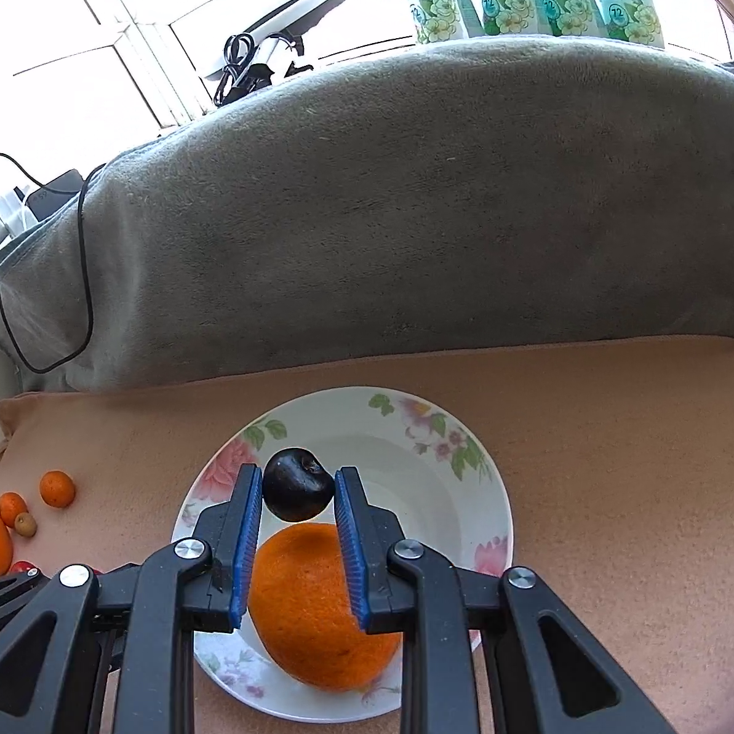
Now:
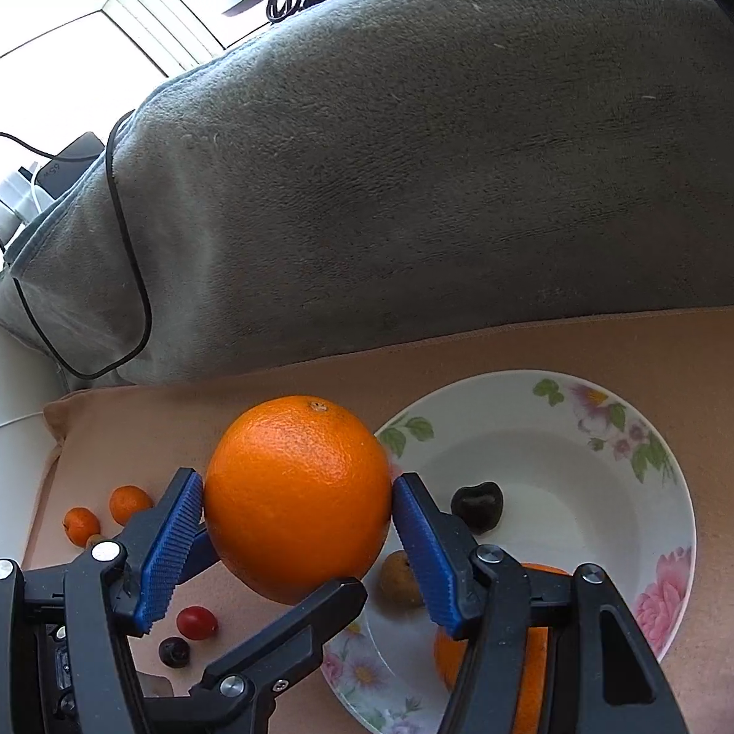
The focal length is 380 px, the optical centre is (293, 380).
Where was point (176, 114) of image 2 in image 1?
[126, 177]
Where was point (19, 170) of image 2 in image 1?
[14, 189]
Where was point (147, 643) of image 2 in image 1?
hidden
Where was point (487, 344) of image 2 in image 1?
[348, 371]
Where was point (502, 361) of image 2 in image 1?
[358, 385]
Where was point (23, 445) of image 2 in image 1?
out of view
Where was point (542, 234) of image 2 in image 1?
[374, 277]
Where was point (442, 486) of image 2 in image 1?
hidden
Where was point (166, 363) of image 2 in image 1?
[103, 371]
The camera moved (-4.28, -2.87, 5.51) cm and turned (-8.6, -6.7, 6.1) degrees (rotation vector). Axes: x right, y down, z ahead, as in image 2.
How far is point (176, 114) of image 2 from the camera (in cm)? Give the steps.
Match in image 1: (126, 177)
Lens distortion: too large to triangulate
Estimated depth ≈ 11.9 cm
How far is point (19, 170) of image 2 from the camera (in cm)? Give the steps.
Match in image 1: (14, 189)
Lens distortion: too large to triangulate
Estimated depth ≈ 23.6 cm
